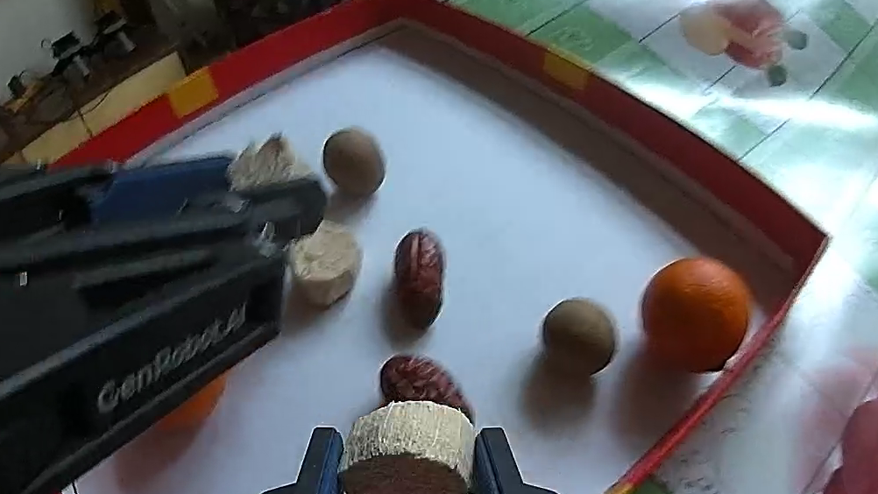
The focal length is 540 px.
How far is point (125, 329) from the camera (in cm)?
6.4
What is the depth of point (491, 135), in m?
0.225
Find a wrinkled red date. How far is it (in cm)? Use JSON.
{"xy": [410, 377], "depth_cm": 14.6}
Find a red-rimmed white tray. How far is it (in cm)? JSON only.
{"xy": [551, 183], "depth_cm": 20.4}
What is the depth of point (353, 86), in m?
0.262
